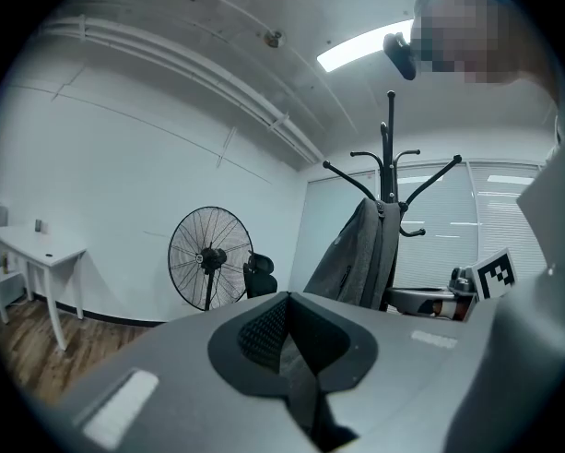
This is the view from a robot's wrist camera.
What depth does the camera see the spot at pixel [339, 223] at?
Approximately 62.2 inches
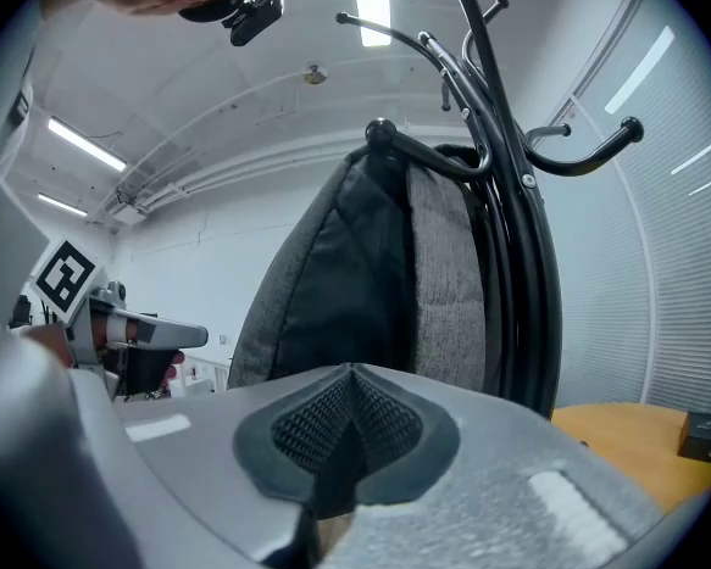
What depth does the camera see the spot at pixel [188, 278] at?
Approximately 74.2 inches
